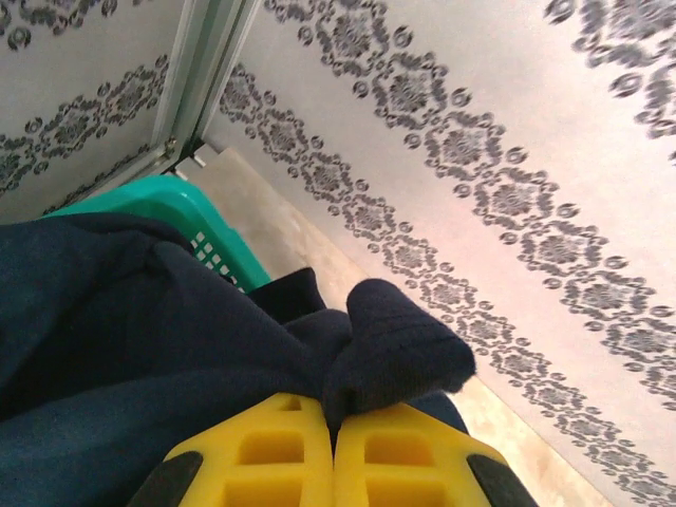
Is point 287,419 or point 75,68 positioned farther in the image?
point 75,68

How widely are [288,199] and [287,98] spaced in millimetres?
124

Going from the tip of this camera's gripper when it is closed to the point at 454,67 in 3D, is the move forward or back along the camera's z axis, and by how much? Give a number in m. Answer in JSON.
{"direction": "forward", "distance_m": 0.193}

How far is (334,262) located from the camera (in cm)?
48.0

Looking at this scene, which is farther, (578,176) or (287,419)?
(578,176)

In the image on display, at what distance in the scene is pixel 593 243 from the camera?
1.064 feet

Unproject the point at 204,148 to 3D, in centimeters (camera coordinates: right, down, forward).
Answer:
(-14.3, -12.3, 46.8)

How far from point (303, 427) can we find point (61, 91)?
311mm

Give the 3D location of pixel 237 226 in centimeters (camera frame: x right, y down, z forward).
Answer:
(-9.9, -3.2, 43.7)

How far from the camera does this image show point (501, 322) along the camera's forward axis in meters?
0.44

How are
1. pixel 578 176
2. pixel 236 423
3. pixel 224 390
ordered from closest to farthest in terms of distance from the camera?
pixel 236 423
pixel 224 390
pixel 578 176

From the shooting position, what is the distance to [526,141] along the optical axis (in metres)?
0.30

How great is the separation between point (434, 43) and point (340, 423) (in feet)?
0.93

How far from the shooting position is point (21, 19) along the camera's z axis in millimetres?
216

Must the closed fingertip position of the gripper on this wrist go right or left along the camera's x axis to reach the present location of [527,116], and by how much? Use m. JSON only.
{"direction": "right", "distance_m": 0.135}

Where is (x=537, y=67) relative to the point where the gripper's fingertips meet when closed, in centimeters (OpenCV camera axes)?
(13.0, -15.5, 16.7)

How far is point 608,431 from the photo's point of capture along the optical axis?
1.531 feet

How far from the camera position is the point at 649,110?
24.7cm

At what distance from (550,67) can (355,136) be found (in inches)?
6.38

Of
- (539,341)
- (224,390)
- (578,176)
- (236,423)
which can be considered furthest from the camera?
(539,341)

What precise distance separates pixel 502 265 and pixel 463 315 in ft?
0.31

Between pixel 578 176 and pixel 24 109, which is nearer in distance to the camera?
pixel 24 109

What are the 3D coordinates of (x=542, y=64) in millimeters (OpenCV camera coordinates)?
(133, -121, 259)

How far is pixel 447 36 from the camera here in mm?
275

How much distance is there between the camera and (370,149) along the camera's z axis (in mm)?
371

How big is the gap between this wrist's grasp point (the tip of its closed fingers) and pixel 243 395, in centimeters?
2.2

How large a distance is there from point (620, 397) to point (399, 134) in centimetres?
35.3
